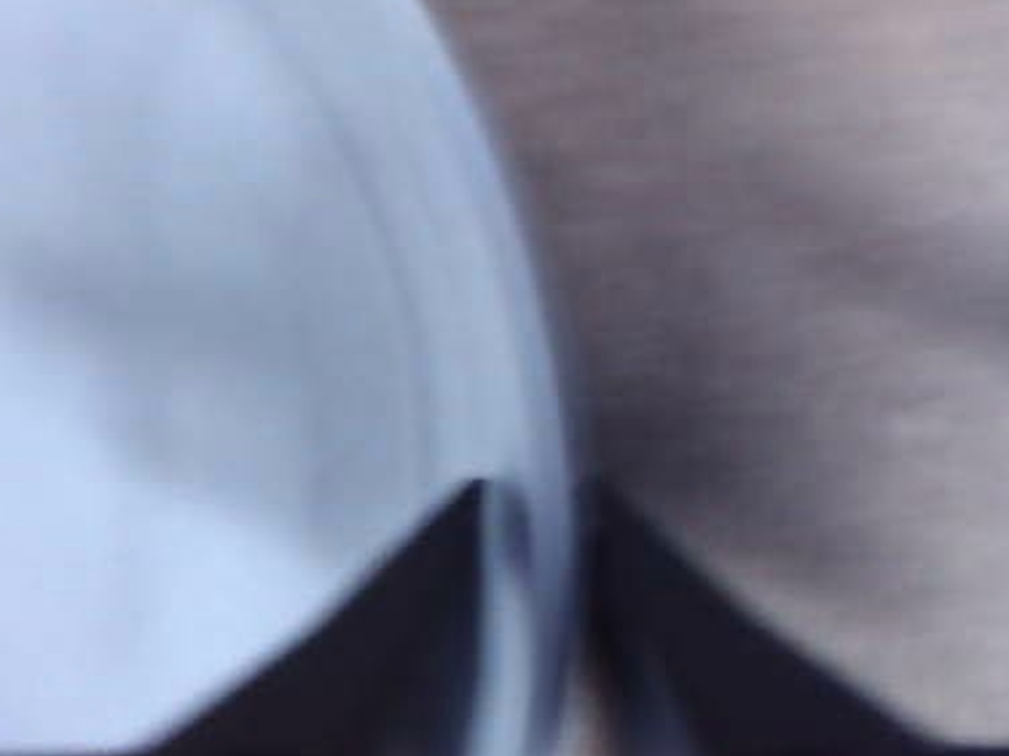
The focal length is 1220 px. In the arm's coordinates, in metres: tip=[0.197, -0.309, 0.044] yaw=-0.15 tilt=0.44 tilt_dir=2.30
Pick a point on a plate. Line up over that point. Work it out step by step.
Plate: at (6, 269)
Spot straight below the gripper: (636, 481)
Error right in the picture ~ -0.082 m
Error up in the picture ~ 0.027 m
Picture right, in the arm's axes = (cos(yaw), sin(yaw)) = (cos(-0.15), sin(-0.15)) = (0.989, -0.149)
Picture up, in the arm's axes = (-sin(yaw), cos(yaw)) = (0.149, 0.989)
Move = error right * picture right + error up * picture up = -0.082 * (0.989, -0.149) + 0.027 * (0.149, 0.989) = (-0.077, 0.039) m
New position = tip + move = (0.197, -0.309) + (-0.077, 0.039) = (0.120, -0.270) m
Length of the move = sqrt((-0.077)**2 + 0.039**2) = 0.086 m
Already lined up (within 0.02 m)? 0.086 >= 0.02, so no
